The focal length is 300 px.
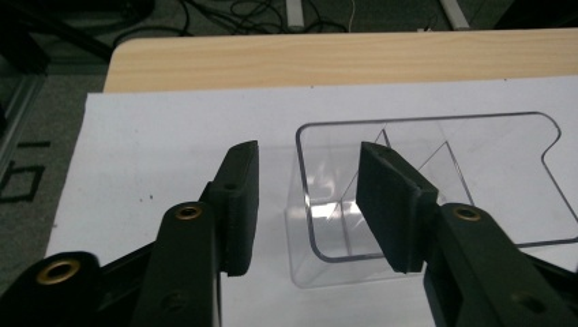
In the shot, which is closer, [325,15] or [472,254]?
[472,254]

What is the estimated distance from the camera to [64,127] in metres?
1.016

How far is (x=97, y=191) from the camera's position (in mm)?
218

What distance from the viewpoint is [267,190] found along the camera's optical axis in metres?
0.226

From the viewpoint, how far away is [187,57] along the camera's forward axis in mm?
310

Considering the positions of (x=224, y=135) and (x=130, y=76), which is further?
(x=130, y=76)

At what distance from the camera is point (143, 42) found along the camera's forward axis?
0.318m

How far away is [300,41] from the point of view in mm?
331

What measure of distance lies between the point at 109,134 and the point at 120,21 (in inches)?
48.64

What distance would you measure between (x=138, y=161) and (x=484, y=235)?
23.2cm

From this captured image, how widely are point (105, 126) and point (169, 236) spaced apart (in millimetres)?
224

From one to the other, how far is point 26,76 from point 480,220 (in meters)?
1.511

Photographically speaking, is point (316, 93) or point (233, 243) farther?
point (316, 93)

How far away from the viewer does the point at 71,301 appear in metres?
0.054

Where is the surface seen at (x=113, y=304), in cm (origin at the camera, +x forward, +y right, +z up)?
(6.1, -3.7, -2.9)

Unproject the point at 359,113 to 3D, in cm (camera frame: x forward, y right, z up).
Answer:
(26.4, 6.3, 4.5)

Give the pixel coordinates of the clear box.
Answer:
[421, 121]

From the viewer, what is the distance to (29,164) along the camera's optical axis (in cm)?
95.5
